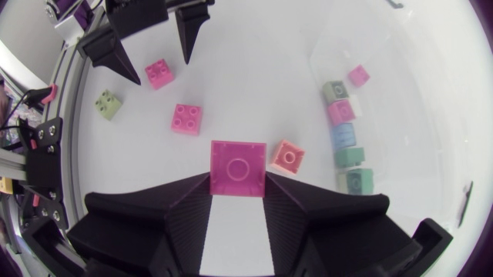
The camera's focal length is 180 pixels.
Edge to edge, the magenta brick near <237, 165> spans 3.1 centimeters.
From the viewpoint of this photo, the magenta brick near <237, 165> is 9.8 centimeters away.
